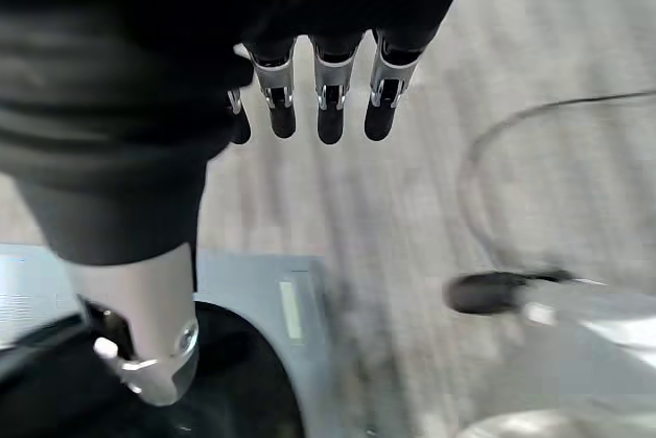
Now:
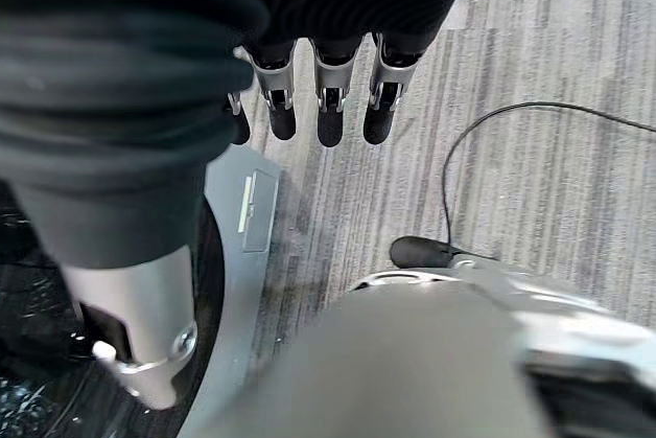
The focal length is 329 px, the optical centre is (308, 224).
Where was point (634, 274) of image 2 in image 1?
out of view
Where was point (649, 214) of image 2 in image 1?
out of view
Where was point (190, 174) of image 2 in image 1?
on the gripper
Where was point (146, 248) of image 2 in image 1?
on the gripper
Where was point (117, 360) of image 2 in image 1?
on the gripper
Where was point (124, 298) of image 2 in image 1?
on the gripper
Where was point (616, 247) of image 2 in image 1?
out of view
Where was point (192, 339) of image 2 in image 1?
on the gripper
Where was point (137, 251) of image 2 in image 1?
on the gripper
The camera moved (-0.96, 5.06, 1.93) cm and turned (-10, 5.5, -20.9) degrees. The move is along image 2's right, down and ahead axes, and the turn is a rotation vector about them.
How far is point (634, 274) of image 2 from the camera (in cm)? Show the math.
Match in image 1: out of view, so can't triangulate
Estimated depth ≈ 54.1 cm
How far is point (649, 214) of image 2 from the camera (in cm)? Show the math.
Match in image 1: out of view, so can't triangulate
Estimated depth ≈ 54.3 cm
